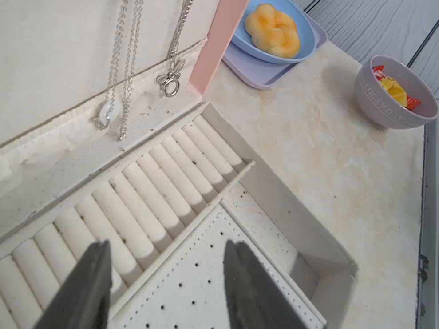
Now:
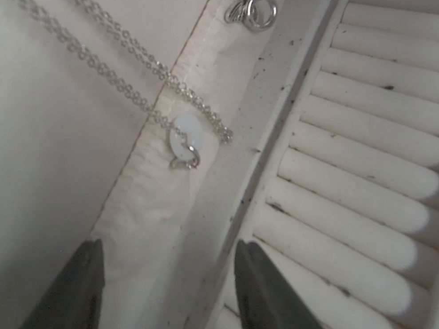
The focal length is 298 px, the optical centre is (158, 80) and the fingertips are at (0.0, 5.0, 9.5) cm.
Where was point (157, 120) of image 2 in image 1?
[109, 93]
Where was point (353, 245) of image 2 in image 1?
[139, 221]
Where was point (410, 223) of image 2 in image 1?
[169, 223]
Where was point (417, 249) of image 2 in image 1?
[165, 234]
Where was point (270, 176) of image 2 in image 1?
[116, 169]
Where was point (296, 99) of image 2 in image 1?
[153, 139]
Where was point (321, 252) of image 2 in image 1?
[123, 216]
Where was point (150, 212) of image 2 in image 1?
[66, 141]
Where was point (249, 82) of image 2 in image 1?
[135, 118]
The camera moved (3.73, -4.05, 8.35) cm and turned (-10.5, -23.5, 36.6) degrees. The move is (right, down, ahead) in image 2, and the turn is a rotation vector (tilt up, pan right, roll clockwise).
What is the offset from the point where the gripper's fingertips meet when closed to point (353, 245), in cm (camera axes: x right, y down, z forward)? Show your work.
Same point in image 1: (139, 221)
Lens distortion: small
With the camera's turn undone = (139, 221) rotated by (10.5, 23.5, -36.6) degrees = (333, 117)
Parallax in y = 117 - 245 = -128 px
Pixels from centre = 117 - 80 = 37 px
Depth = (focal length * move down - pixels from centre * move ahead) / parallax = (298 * (-4.05) - 37 * 8.35) / (-128) = (-1206.9 - 308.95) / (-128) = -1515.85 / (-128) = 11.8 cm
Right of the camera ~ 7.7 cm
Down from the camera ~ 6.1 cm
Offset = (right, down, depth) - fingertips = (7.7, 6.1, 11.8) - (0.0, 5.0, 9.5) = (7.7, 1.1, 2.3) cm
Is that point where the fingertips would close? no
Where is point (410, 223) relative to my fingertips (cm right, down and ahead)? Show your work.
Same point in image 1: (169, 223)
Lens distortion: small
With the camera's turn undone = (169, 223) rotated by (10.5, 23.5, -36.6) degrees = (366, 103)
Parallax in y = 103 - 223 = -120 px
Pixels from centre = 103 - 80 = 23 px
Depth = (focal length * move down - pixels from centre * move ahead) / parallax = (298 * (-4.05) - 23 * 8.35) / (-120) = (-1206.9 - 192.05) / (-120) = -1398.95 / (-120) = 11.7 cm
Right of the camera ~ 9.9 cm
Down from the camera ~ 5.2 cm
Offset = (right, down, depth) - fingertips = (9.9, 5.2, 11.7) - (0.0, 5.0, 9.5) = (9.9, 0.2, 2.2) cm
Is that point where the fingertips would close? no
